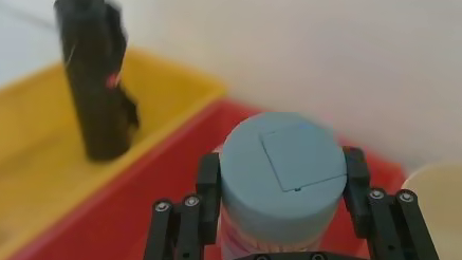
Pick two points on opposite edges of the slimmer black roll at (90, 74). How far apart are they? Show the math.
True size ~ 4.3 cm
Edges: (68, 78), (119, 70)
Size in pixels = sqrt((119 - 68)**2 + (78 - 70)**2) = 52 px
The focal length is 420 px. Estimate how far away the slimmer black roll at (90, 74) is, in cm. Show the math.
Distance from the camera = focal length * true size / size in pixels = 420 * 4.3 / 52 = 34.7 cm
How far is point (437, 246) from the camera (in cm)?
33.0
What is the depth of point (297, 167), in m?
0.156
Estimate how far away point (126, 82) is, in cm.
46.2
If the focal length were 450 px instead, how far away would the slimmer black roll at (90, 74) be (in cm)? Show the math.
Distance from the camera = focal length * true size / size in pixels = 450 * 4.3 / 52 = 37.2 cm
